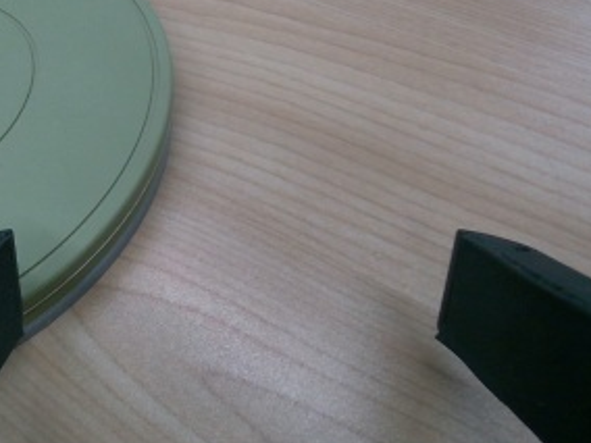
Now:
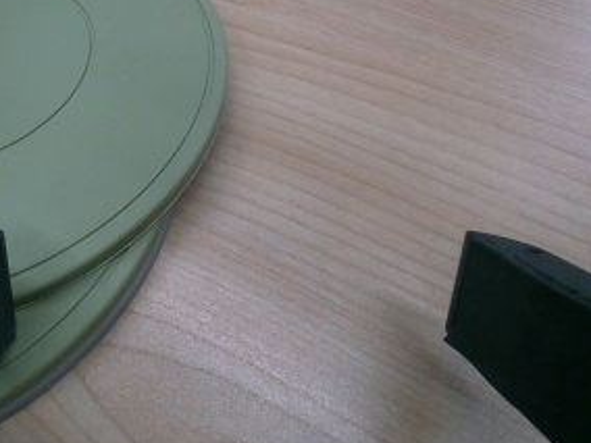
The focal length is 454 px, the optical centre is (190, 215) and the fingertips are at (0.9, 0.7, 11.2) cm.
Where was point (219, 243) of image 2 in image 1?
[206, 196]
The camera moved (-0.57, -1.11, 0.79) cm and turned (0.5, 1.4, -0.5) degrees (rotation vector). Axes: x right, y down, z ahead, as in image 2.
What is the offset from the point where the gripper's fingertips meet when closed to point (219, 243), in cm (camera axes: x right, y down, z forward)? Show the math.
Match in image 1: (206, 196)
Lens distortion: small
Without the rotation = (206, 196) rotated by (-0.5, -1.4, 0.5) degrees = (195, 200)
Parallax in y = 200 - 243 = -43 px
Pixels from centre = 200 - 215 = -15 px
Depth = (focal length · move down - pixels from centre · move ahead) / parallax = (454 · (-1.11) - (-15) · 0.79) / (-43) = (-503.94 - (-11.85)) / (-43) = -492.09 / (-43) = 11.4 cm
Right of the camera = (x - centre x) · depth / focal length = (219 - 190) · 11.4 / 454 = 0.7 cm
Down from the camera = (y - centre y) · depth / focal length = (243 - 215) · 11.4 / 454 = 0.7 cm
From the fingertips = (right, down, depth) - fingertips = (0.7, 0.7, 11.4) - (0.9, 0.7, 11.2) = (-0.2, 0.0, 0.2) cm
Between the fingers? yes
